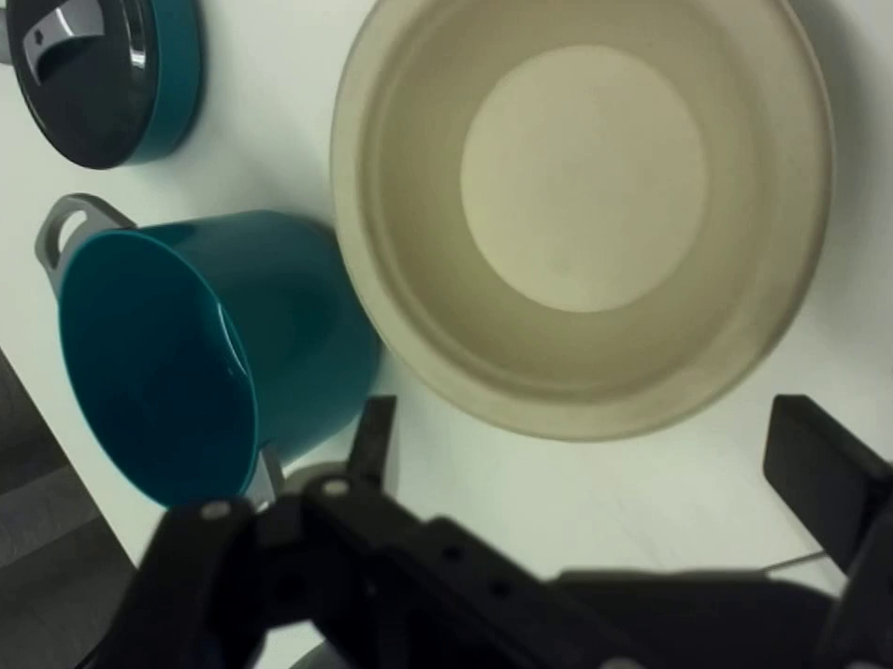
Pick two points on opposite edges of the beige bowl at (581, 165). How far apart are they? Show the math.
Real span: about 15.3 cm
Edges: (338, 218), (826, 218)
Apparent span = 826 - 338 = 488 px
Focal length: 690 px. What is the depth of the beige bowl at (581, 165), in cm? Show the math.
Distance from the camera = focal length * real span / apparent span = 690 * 15.3 / 488 = 21.6 cm
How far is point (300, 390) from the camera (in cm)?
25.2
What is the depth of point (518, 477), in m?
0.279
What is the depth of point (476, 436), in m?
0.285
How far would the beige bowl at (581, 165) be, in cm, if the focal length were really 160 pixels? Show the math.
Distance from the camera = focal length * real span / apparent span = 160 * 15.3 / 488 = 5.0 cm
